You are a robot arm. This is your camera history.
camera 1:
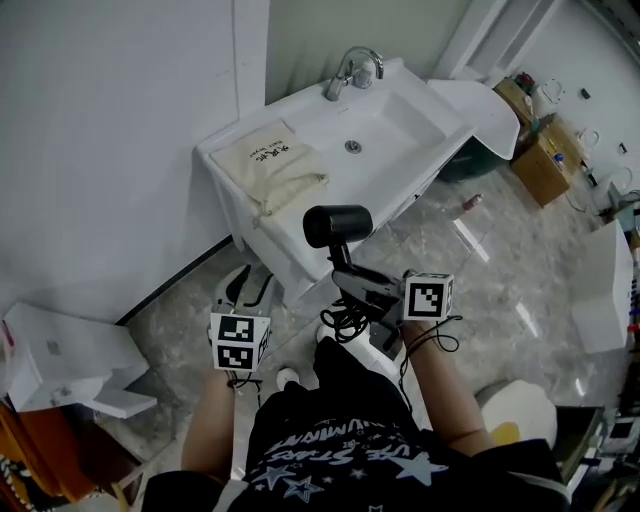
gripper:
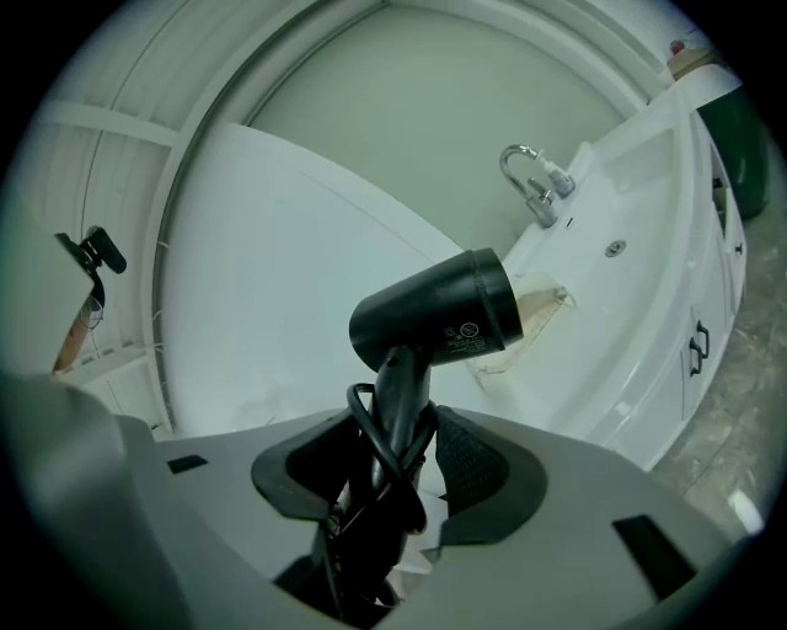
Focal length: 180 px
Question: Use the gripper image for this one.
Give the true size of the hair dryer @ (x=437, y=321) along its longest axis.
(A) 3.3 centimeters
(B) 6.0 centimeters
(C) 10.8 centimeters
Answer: C

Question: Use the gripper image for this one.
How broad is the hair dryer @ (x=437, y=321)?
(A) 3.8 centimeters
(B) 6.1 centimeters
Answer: B

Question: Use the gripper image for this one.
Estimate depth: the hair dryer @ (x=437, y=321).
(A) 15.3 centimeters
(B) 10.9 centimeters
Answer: B

